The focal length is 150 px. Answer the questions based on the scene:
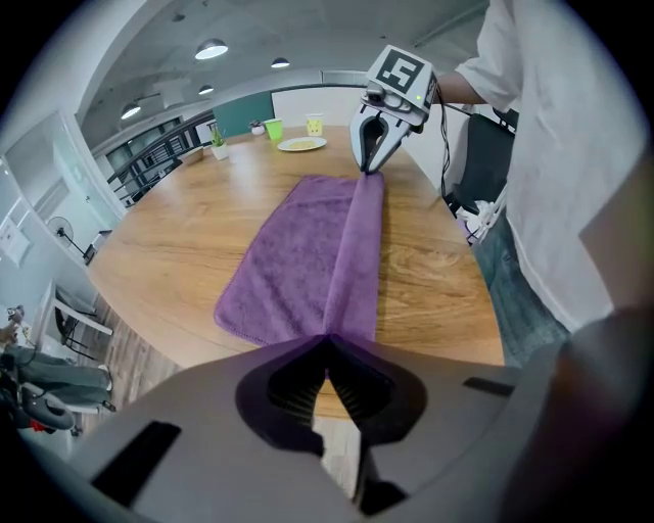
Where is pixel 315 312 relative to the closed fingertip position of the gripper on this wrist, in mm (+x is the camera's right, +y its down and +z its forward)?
(-18, -6, 28)

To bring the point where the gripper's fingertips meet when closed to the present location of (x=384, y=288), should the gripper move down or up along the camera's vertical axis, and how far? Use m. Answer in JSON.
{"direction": "up", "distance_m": 0.024}

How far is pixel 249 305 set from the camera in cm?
14.1

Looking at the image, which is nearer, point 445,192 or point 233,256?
point 233,256

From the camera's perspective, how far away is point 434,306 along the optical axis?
0.14 m

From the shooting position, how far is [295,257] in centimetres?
17.3

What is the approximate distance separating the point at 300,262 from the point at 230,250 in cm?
10.0

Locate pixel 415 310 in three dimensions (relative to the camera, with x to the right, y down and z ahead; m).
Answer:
(0.090, 0.049, 0.137)

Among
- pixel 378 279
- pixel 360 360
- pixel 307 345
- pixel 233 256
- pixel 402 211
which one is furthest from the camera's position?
pixel 402 211

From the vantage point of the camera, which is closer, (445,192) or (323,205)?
(323,205)

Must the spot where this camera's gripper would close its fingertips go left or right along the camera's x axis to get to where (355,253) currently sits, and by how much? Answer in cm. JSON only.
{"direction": "right", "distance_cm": 2.3}

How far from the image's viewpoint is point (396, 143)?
193 mm

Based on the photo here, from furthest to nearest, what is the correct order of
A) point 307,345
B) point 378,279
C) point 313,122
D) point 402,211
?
point 313,122
point 402,211
point 378,279
point 307,345

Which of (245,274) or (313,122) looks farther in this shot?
(313,122)

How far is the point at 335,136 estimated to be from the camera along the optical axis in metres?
0.51

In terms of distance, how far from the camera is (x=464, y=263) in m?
0.17

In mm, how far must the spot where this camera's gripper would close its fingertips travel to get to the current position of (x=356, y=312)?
30

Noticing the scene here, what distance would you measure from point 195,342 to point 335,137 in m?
0.69

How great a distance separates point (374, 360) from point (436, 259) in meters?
0.17

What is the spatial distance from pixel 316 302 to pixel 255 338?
0.07 m

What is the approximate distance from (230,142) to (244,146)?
0.24m

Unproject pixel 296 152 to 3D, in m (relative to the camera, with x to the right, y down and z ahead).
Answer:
(-0.084, -0.318, 0.393)

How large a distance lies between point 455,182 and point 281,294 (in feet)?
3.85

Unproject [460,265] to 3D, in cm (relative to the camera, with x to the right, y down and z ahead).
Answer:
(17.9, 0.6, 16.5)

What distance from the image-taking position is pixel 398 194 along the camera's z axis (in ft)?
0.83

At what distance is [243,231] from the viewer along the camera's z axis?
20.4cm

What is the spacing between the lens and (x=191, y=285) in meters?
0.15
